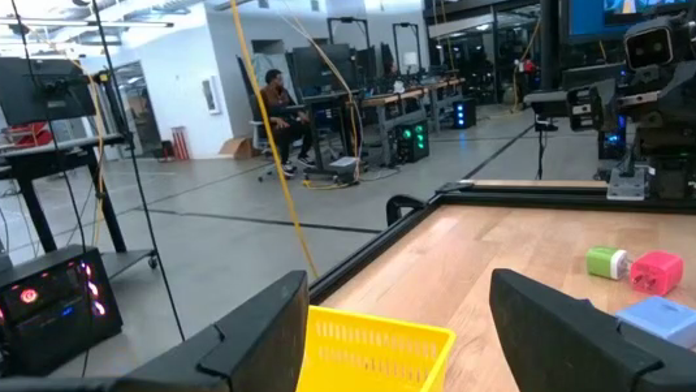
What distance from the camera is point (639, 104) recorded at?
0.490m

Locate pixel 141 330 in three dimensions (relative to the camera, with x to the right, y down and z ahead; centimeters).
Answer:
(-109.0, 70.7, 221.5)

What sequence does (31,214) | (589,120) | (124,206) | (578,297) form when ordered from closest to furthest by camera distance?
(578,297), (589,120), (31,214), (124,206)

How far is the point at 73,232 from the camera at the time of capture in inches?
126.84

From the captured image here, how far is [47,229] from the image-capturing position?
259.1 centimetres

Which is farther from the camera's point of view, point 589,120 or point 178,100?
point 178,100

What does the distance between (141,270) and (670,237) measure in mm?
3211

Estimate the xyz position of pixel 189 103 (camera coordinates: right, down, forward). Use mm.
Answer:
(-2392, -1392, 6460)

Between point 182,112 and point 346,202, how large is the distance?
389.3 cm

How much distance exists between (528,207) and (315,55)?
4.291 m

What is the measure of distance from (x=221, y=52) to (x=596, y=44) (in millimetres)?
5946

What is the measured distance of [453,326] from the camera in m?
0.425

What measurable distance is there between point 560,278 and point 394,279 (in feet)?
0.648

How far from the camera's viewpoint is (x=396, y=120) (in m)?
4.999

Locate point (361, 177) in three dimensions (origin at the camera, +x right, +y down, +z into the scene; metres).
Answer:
(0.146, -0.197, 4.647)

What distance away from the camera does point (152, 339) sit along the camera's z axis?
6.907ft

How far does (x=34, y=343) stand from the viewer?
1970 mm

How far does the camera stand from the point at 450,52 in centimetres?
591.0

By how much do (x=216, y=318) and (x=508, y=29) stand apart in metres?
5.435

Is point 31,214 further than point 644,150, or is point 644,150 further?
point 31,214

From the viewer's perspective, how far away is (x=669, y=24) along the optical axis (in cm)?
46.3

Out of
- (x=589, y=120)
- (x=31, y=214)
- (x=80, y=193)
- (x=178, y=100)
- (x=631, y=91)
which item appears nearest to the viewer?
(x=631, y=91)

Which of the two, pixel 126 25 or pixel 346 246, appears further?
pixel 126 25
